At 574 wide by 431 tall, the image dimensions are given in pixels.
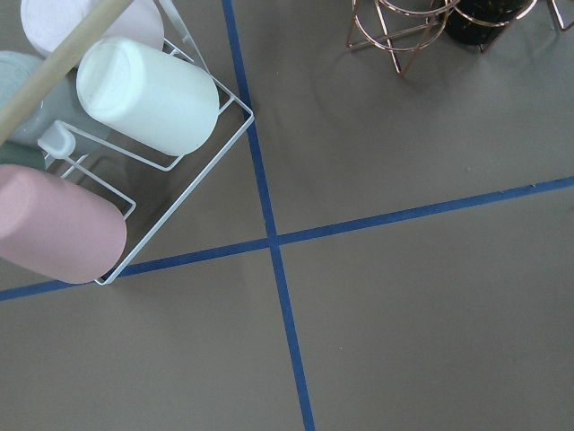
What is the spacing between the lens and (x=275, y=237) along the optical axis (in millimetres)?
420

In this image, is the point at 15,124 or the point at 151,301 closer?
the point at 15,124

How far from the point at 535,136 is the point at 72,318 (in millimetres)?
503

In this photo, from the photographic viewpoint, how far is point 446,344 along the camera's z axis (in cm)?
40.9

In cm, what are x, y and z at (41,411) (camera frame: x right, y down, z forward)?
(-24.3, 19.2, 41.1)

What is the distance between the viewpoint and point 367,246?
41.8cm

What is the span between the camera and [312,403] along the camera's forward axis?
40.7 centimetres

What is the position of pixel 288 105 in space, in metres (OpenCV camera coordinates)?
(0.001, -0.116, 0.431)

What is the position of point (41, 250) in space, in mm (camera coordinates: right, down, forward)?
(-168, 23, 285)

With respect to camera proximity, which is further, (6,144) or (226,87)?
(226,87)

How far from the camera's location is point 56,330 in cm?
41.7

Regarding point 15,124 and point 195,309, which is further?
point 195,309

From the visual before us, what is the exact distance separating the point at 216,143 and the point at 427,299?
26.4 centimetres

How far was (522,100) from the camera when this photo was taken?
42.6 centimetres

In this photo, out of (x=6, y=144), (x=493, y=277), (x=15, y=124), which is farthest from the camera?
(x=493, y=277)

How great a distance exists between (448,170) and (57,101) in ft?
1.148

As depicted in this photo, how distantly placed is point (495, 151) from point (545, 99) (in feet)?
0.250

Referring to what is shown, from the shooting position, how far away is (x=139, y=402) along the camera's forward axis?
16.14 inches

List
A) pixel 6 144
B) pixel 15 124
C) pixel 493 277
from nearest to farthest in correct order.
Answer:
pixel 15 124, pixel 6 144, pixel 493 277

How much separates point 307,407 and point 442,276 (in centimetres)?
18.5

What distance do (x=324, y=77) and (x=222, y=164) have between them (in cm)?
13.8

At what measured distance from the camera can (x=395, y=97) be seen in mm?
429

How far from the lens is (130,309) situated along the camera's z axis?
0.417m
